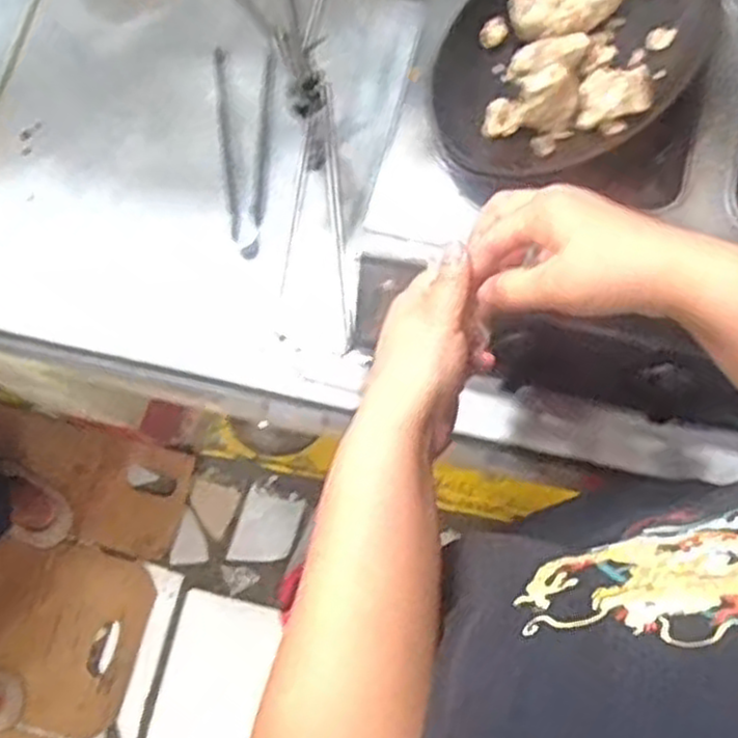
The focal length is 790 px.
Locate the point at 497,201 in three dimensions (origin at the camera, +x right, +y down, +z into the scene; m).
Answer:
(0.079, -0.102, 0.486)

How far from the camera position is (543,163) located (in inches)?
21.73

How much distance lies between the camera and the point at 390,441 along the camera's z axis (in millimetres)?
412

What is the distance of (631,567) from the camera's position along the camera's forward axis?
0.271 m

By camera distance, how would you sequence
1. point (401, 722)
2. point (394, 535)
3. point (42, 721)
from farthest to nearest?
point (42, 721)
point (394, 535)
point (401, 722)

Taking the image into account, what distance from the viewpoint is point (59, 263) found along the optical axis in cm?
70.2

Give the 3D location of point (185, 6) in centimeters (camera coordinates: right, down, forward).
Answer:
(-17.6, -34.7, 76.0)

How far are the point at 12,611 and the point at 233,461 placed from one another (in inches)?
17.57

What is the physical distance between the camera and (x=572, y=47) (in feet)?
1.817

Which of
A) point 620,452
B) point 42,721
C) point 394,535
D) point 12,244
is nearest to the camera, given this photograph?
point 394,535

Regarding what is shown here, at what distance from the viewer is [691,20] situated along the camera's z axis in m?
0.584

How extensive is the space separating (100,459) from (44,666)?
0.365 metres

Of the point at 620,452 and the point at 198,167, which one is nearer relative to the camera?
the point at 620,452

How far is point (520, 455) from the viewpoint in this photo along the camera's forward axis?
2.116ft

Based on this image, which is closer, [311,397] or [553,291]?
[553,291]

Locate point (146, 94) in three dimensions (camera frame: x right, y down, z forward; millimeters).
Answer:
(-208, -256, 741)

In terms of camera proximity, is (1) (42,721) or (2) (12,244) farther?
(1) (42,721)

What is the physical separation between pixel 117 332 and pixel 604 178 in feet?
1.352

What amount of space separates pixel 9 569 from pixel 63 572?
0.088m

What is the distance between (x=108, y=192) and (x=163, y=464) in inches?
32.24

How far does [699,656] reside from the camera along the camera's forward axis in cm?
21.5

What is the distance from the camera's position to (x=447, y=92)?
1.842 ft

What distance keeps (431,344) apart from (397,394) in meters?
0.037
